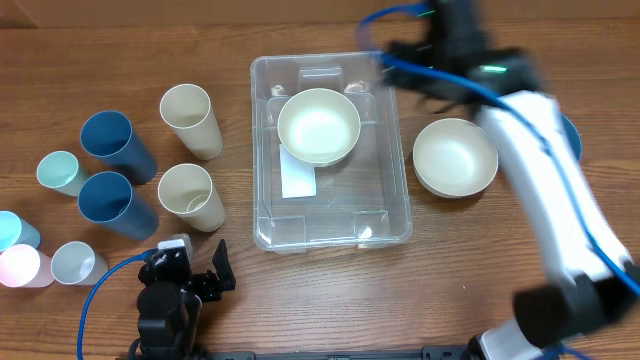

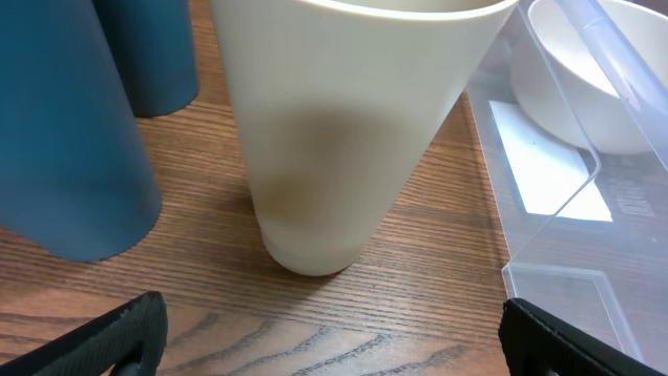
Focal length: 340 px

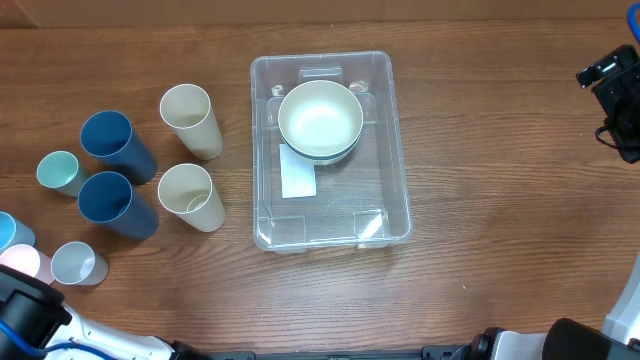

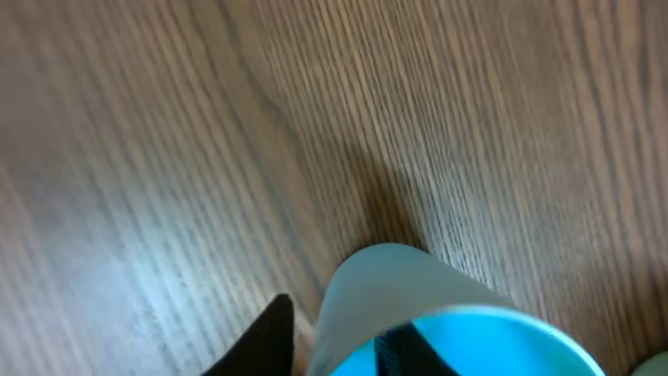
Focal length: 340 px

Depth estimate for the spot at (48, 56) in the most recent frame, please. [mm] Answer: 140 mm
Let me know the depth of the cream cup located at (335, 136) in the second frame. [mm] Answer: 98 mm
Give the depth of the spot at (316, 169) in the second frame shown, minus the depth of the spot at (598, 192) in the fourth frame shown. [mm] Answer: -44 mm
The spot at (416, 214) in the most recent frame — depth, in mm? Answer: 153 mm
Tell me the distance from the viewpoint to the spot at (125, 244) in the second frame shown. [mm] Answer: 196 mm
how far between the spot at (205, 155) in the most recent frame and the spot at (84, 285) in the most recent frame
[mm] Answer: 81 mm
